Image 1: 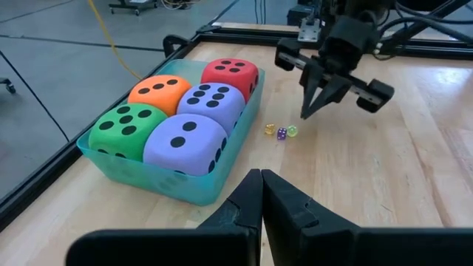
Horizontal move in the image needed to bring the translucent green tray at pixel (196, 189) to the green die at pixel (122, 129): left.
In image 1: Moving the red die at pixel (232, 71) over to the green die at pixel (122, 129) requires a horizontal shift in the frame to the left.
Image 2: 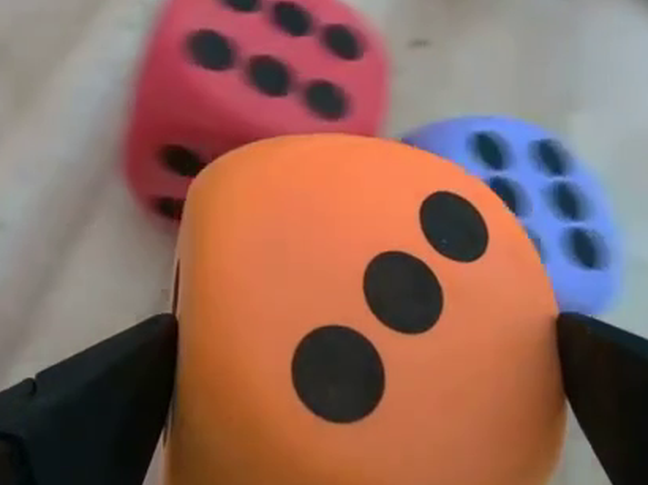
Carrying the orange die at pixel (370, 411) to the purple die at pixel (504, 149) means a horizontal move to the right in the frame.
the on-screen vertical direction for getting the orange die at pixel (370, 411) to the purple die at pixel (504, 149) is up
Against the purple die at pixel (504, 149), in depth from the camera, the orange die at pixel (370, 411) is closer.
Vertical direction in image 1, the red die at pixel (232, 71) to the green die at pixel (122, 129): down.
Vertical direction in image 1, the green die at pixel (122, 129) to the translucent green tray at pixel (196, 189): down.
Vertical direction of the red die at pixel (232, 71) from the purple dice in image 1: up
